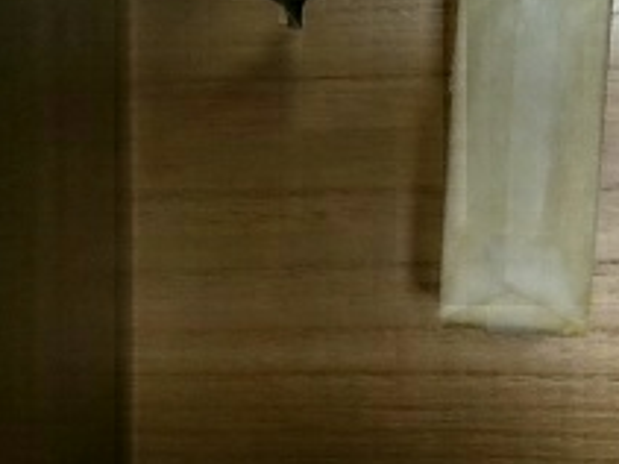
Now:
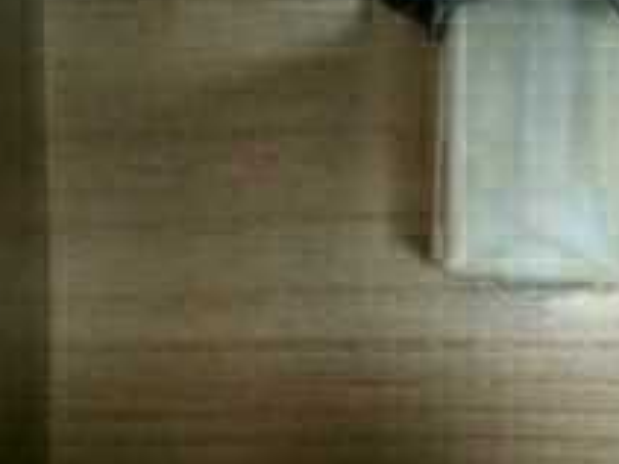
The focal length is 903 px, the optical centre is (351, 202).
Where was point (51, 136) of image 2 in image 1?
[134, 192]
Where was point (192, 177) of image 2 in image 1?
[253, 227]
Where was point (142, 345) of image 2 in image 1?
[210, 371]
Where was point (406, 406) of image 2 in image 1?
[438, 429]
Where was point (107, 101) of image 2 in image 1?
[181, 162]
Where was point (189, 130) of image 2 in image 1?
[250, 187]
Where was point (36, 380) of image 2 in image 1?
[121, 401]
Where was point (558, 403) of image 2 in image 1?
[573, 429]
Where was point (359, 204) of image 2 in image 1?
[397, 251]
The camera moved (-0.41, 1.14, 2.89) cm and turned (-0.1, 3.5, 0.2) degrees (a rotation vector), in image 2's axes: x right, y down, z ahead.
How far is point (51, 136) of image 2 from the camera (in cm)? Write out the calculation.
In image 1: (134, 192)
Lens distortion: small
Corrected for the turn = (134, 192) rotated by (0.1, -3.5, -0.2) degrees = (75, 191)
Shift in y = 191 - 136 = 55 px
Pixels from centre = 191 - 202 = -11 px
Depth = (focal length * move down - pixels from centre * move ahead) / shift = (903 * 1.14 - (-11) * 2.89) / 55 = (1029.42 - (-31.79)) / 55 = 1061.21 / 55 = 19.3 cm
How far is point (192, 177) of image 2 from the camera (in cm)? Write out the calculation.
In image 1: (253, 227)
Lens distortion: small
Corrected for the turn = (253, 227) rotated by (0.1, -3.5, -0.2) degrees = (197, 226)
Shift in y = 226 - 177 = 49 px
Pixels from centre = 226 - 202 = 24 px
Depth = (focal length * move down - pixels from centre * move ahead) / shift = (903 * 1.14 - 24 * 2.89) / 49 = (1029.42 - 69.36) / 49 = 960.06 / 49 = 19.6 cm
